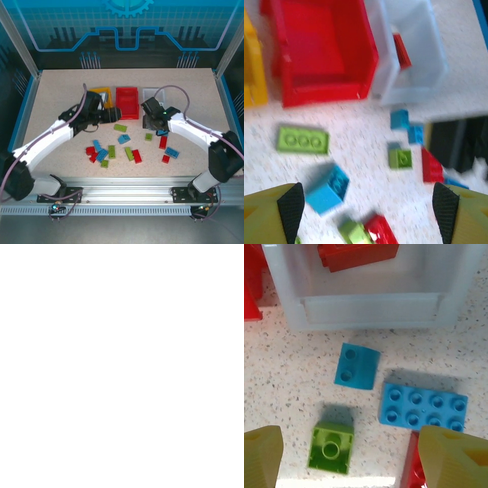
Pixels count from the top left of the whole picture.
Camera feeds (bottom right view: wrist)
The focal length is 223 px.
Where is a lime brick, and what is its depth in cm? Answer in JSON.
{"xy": [330, 448], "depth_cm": 17.0}
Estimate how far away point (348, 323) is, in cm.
15.9
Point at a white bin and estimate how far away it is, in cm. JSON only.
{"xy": [371, 309], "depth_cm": 15.2}
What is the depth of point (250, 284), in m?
0.168
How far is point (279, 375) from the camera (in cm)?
19.4
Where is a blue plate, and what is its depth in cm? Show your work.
Location: (423, 405)
Edge pixels: (381, 403), (465, 416)
Size in the image = sqrt((465 - 381)^2 + (416 - 403)^2) = 85 px
Real size ≈ 6.3 cm
Depth = focal length * real size / size in the image = 223 * 6.3 / 85 = 16.5 cm
